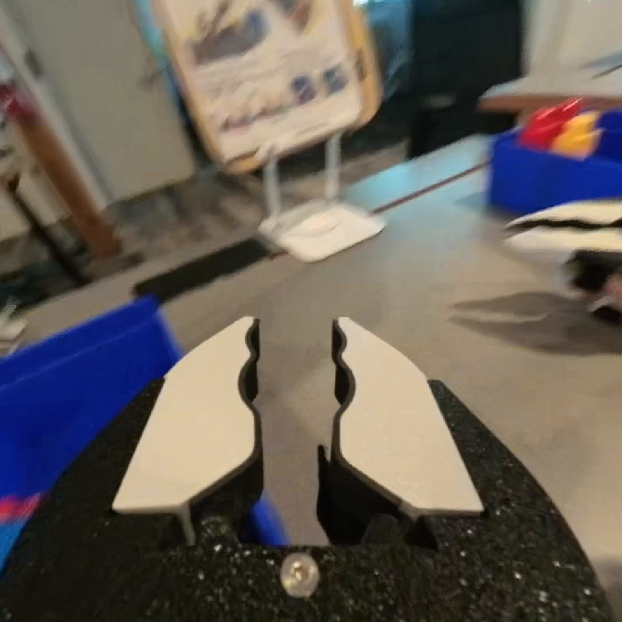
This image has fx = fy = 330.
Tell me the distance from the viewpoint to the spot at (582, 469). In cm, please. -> 25.6 cm.
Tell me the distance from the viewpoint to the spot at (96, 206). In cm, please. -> 223.1 cm.
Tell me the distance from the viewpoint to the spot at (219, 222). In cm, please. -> 258.6 cm.
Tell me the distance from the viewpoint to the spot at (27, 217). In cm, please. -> 161.6 cm.
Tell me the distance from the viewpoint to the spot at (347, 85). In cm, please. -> 59.0 cm.
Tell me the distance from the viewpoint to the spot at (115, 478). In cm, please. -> 6.2 cm.
